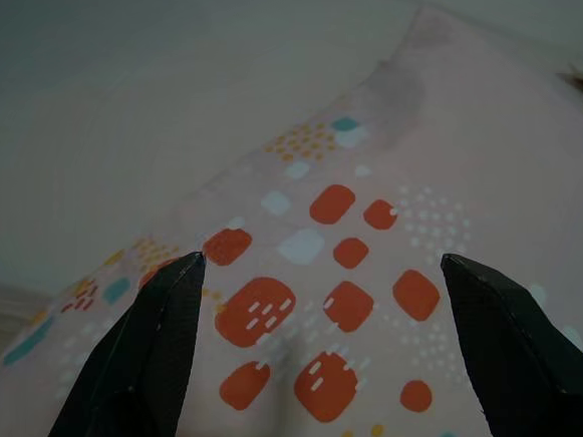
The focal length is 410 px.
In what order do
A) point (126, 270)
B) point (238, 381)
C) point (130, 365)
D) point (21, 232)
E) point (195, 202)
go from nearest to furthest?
point (130, 365) → point (238, 381) → point (126, 270) → point (195, 202) → point (21, 232)

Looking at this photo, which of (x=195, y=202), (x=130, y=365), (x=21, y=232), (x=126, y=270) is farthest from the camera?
(x=21, y=232)

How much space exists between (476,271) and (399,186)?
8.59 inches

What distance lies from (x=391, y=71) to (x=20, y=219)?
40.9 cm

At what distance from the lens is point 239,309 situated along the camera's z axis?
25.4 cm

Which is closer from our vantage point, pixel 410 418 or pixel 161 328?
pixel 161 328

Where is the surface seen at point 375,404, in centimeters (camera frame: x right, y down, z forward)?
(5.0, 11.1, 24.4)

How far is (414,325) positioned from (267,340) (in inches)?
3.68

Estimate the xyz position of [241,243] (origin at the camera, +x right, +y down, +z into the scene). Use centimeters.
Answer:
(-3.4, 1.7, 27.8)

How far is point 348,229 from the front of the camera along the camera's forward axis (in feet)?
0.94

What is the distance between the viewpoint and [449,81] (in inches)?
15.76

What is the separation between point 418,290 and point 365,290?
0.04 meters

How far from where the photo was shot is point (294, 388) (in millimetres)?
242

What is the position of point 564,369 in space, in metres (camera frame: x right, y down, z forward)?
(0.045, 0.025, 0.068)

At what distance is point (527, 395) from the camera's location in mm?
73

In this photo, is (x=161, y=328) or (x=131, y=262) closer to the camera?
(x=161, y=328)

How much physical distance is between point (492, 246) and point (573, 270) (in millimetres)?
71

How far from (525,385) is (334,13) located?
0.86 metres

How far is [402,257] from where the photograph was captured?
27.9cm

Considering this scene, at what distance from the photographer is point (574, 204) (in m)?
0.35

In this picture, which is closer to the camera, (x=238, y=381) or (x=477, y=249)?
(x=238, y=381)

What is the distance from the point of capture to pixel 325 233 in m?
0.28

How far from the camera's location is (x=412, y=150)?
0.33 m
